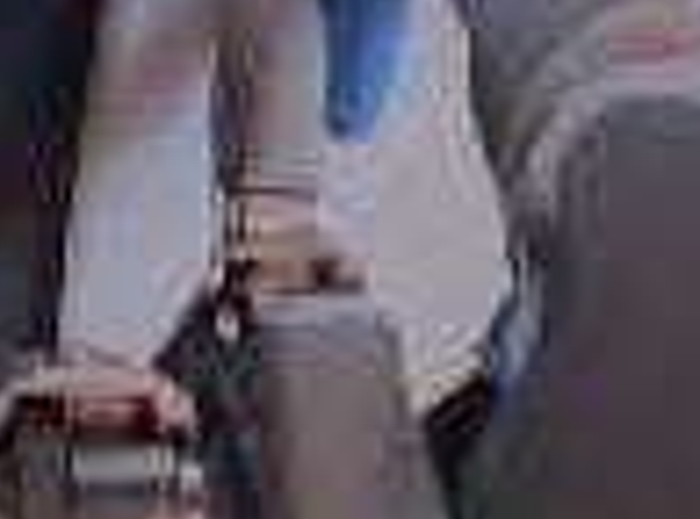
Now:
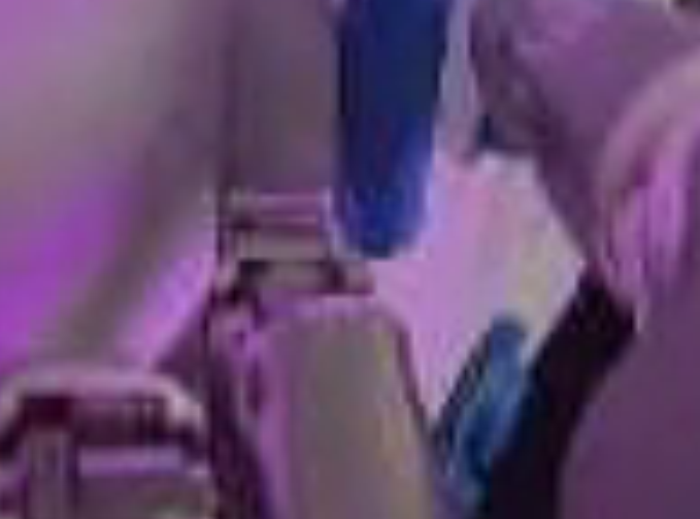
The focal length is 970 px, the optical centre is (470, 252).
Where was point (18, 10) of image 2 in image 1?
out of view
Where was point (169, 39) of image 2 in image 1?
out of view
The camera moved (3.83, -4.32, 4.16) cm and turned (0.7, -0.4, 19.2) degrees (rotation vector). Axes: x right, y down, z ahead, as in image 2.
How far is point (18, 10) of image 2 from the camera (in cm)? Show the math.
Same point in image 1: out of view, so can't triangulate
Estimated depth ≈ 9.3 cm
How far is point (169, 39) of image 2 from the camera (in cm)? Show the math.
Same point in image 1: out of view, so can't triangulate
Estimated depth ≈ 11.7 cm
